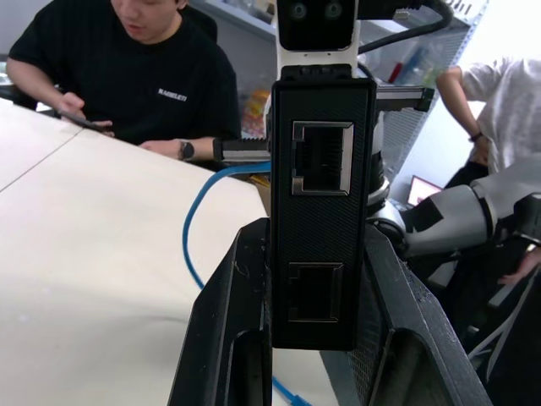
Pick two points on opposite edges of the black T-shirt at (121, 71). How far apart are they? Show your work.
Actual size ~ 58.0 cm
Edge pixels: (13, 46), (236, 99)
Size in the image = sqrt((236 - 13)**2 + (99 - 46)**2) = 229 px
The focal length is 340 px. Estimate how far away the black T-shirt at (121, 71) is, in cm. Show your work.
Distance from the camera = focal length * actual size / size in the image = 340 * 58.0 / 229 = 86.1 cm
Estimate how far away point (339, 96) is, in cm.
7.0
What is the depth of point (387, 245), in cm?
7.8
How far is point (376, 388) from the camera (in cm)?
6.3
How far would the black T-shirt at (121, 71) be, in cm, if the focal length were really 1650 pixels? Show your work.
Distance from the camera = focal length * actual size / size in the image = 1650 * 58.0 / 229 = 417.9 cm
